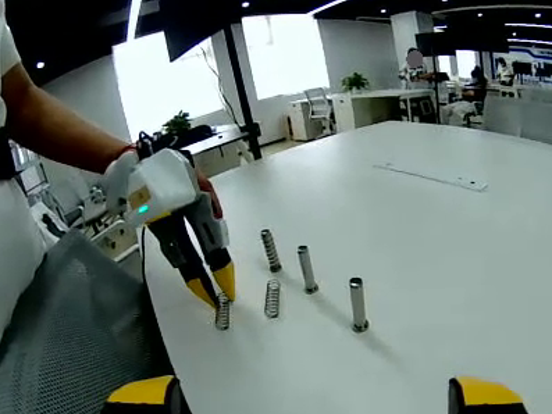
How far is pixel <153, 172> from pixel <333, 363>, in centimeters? 24 centimeters.
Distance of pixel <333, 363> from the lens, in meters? 0.23 meters.
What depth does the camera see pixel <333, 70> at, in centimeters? 547 centimeters.
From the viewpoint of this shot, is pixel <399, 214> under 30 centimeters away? No.
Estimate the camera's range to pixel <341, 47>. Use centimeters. 539 centimeters.
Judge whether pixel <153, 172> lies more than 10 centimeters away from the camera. Yes.
